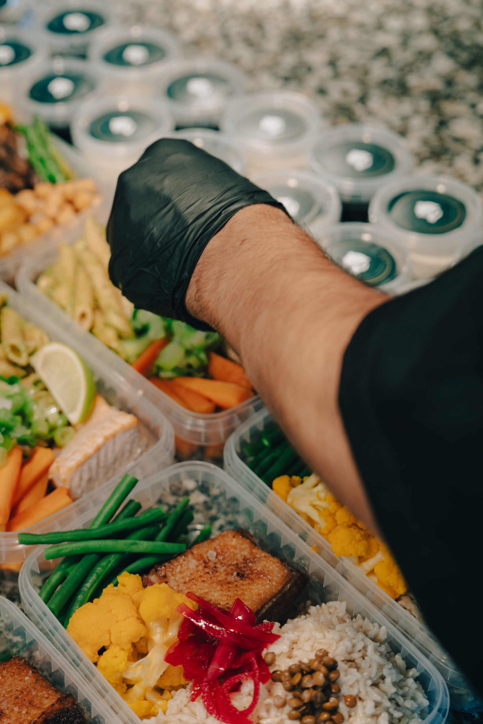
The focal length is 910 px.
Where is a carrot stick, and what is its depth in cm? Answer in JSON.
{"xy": [217, 391], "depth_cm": 57.7}
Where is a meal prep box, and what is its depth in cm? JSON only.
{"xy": [183, 420], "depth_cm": 56.3}
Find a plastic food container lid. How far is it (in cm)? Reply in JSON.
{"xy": [119, 124], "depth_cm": 73.8}
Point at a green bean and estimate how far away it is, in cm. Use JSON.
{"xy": [95, 530], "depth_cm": 49.5}
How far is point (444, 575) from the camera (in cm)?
33.1
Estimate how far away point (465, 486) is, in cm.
32.8
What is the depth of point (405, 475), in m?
0.333
